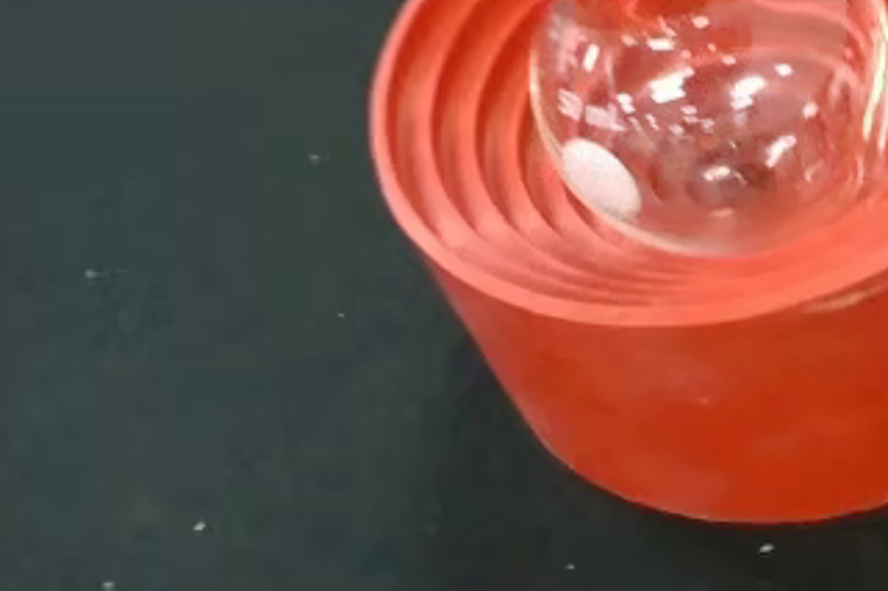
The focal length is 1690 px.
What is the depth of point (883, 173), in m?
0.216
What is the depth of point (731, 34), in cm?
22.1
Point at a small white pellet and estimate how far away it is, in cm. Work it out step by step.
Position in the image: (592, 181)
Endpoints: (564, 145), (635, 216)
Size in the image = sqrt((635 - 564)**2 + (216 - 145)**2) = 100 px
Actual size ~ 1.3 cm
Distance from the camera = focal length * actual size / size in the image = 1690 * 1.3 / 100 = 22.0 cm
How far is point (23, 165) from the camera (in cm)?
34.4
